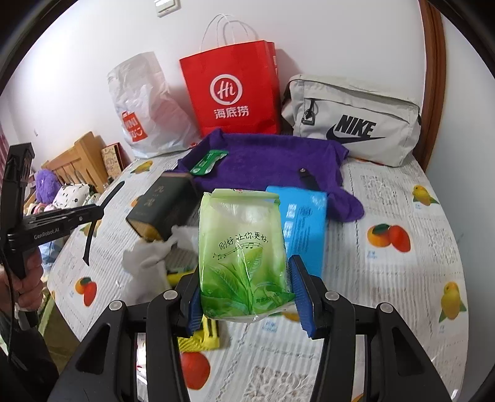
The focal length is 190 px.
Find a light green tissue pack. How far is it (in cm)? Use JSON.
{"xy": [244, 285], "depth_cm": 9.3}
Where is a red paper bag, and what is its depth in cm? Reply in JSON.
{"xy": [232, 81], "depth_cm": 38.6}
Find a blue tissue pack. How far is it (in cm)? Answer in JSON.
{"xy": [303, 208], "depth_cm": 23.0}
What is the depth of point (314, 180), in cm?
34.7
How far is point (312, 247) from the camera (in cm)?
19.2
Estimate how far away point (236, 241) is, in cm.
10.2
